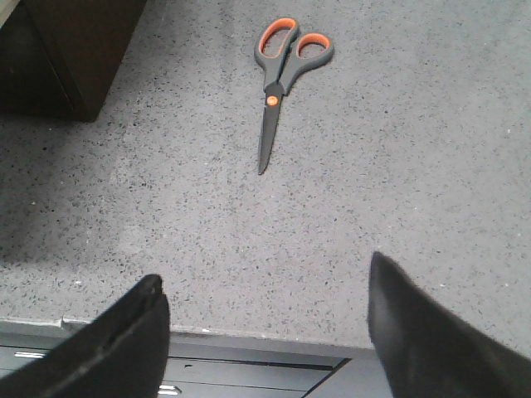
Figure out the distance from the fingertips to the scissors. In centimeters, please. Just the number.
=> 32.6
